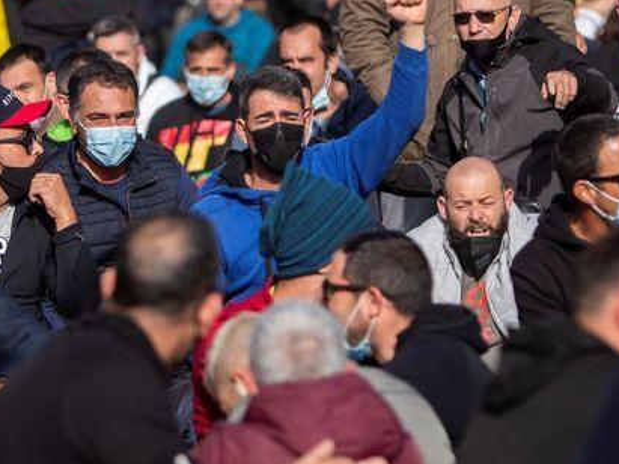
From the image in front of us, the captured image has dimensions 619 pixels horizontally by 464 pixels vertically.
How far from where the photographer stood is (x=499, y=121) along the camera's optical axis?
18818mm

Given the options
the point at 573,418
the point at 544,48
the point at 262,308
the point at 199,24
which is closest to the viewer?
the point at 573,418

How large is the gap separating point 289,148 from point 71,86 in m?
1.61

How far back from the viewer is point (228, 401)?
43.9 ft

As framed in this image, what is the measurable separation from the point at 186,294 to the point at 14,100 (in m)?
7.48

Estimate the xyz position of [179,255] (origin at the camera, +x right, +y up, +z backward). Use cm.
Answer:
(-30, -5, -1123)

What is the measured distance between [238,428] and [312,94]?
31.7ft

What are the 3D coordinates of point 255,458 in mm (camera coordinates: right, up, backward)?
(-131, -546, -11732)

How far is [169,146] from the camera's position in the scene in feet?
74.6

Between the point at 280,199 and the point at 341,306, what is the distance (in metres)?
1.93

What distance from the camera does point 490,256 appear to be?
1686 cm

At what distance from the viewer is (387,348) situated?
536 inches

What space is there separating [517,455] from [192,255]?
1133 mm

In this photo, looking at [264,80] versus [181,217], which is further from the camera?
[264,80]

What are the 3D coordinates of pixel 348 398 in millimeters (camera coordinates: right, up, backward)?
(94, -398, -11663)

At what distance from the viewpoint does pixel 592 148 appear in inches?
604

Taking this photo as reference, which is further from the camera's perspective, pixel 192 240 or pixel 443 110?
pixel 443 110

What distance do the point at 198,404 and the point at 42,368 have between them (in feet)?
10.7

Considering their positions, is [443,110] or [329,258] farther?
[443,110]

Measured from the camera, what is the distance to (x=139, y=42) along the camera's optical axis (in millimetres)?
24313

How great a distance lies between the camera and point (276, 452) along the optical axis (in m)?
11.7

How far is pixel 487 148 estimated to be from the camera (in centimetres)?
1886

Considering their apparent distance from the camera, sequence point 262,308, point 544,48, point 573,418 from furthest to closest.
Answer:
point 544,48
point 262,308
point 573,418
